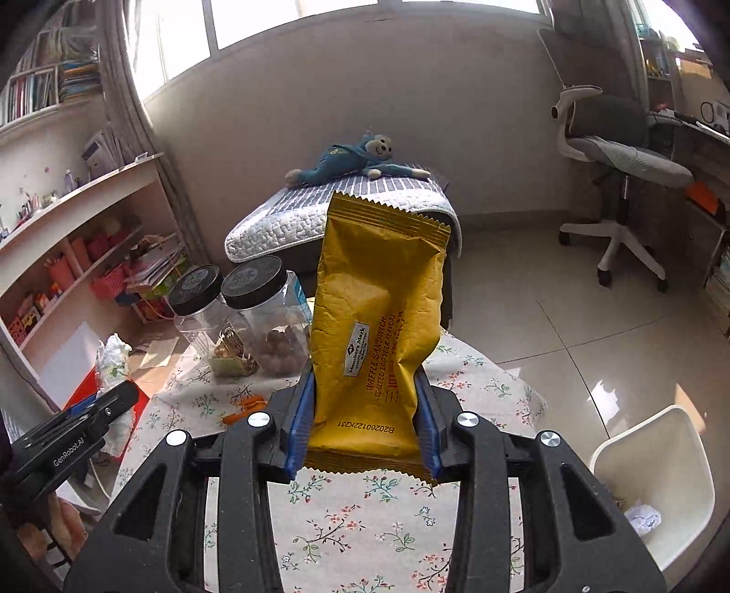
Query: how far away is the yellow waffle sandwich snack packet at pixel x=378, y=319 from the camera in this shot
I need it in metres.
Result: approximately 0.11 metres
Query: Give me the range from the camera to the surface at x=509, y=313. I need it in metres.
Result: approximately 0.78 metres
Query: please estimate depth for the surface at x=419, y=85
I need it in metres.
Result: approximately 0.87 metres
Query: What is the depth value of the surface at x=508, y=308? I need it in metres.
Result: approximately 0.80 metres
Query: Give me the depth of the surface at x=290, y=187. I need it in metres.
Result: approximately 0.87 metres
